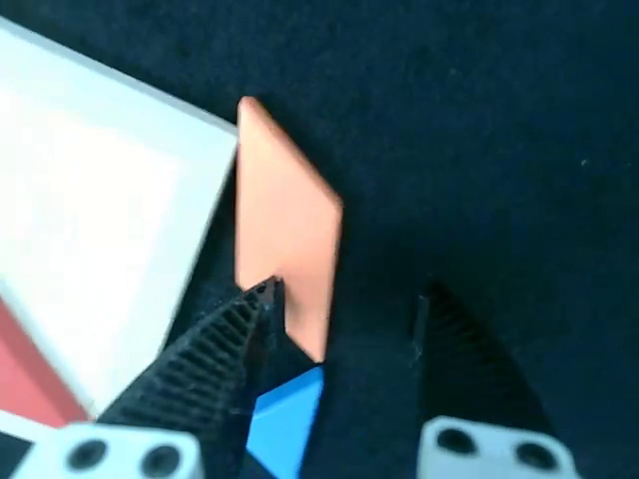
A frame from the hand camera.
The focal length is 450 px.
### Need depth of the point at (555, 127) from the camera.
The point at (555, 127) sits 11.4 cm from the camera.

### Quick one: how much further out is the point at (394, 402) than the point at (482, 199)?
Relative to the point at (482, 199), the point at (394, 402) is further back by 2.8 cm.

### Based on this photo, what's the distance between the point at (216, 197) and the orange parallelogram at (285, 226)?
Straight-line distance, the point at (216, 197) to the orange parallelogram at (285, 226): 2.0 cm.

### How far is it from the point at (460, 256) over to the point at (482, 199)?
The segment joining the point at (460, 256) and the point at (482, 199) has a length of 1.8 cm.

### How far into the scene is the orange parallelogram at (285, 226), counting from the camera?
In this image, the depth of the orange parallelogram at (285, 226) is roughly 12.3 cm.

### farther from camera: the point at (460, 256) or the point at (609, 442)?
As for the point at (460, 256) and the point at (609, 442), the farther away is the point at (609, 442).

